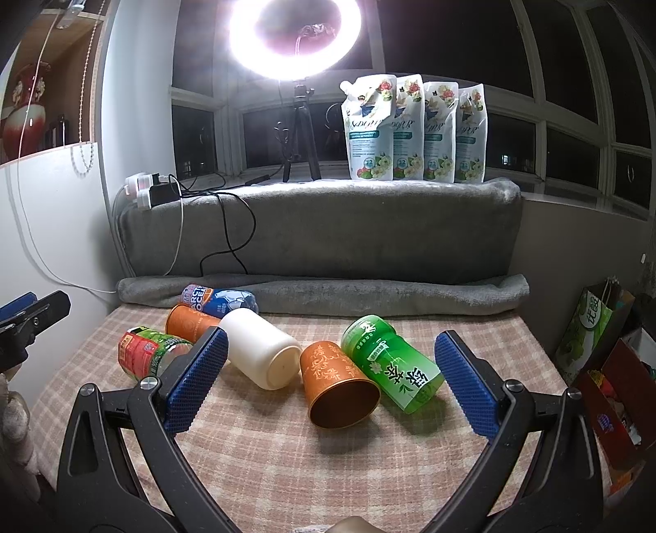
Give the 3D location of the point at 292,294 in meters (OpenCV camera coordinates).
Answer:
(-0.058, 0.054, 0.387)

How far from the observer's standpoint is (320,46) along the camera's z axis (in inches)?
13.82

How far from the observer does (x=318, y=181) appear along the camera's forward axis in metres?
0.40

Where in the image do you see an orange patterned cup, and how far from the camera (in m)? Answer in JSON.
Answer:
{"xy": [334, 386], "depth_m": 0.191}

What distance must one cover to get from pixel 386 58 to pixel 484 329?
1.10m

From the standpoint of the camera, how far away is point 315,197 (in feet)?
1.21

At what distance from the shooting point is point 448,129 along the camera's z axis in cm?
39.6

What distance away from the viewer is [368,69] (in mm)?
843

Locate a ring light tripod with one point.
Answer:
(307,139)

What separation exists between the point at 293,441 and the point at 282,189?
1.121ft

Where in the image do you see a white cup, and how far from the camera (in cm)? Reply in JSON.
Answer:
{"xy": [262, 348], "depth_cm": 24.0}

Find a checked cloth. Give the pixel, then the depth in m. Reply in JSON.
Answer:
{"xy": [266, 450], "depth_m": 0.185}

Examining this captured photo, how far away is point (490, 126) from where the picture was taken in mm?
891

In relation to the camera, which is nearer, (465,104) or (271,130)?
(465,104)

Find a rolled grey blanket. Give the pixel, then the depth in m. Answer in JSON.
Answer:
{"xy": [328, 291], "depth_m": 0.381}

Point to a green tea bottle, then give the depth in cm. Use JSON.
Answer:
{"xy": [389, 369], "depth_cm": 22.4}

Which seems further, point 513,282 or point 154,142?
point 154,142

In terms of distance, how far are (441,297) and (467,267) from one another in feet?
0.29

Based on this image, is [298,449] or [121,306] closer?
[298,449]

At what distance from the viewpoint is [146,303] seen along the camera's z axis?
0.41 metres

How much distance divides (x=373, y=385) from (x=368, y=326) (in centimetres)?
7.1

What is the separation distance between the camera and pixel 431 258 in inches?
15.13

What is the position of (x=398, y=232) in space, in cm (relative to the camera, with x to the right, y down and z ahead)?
(10.5, -4.1, 37.4)
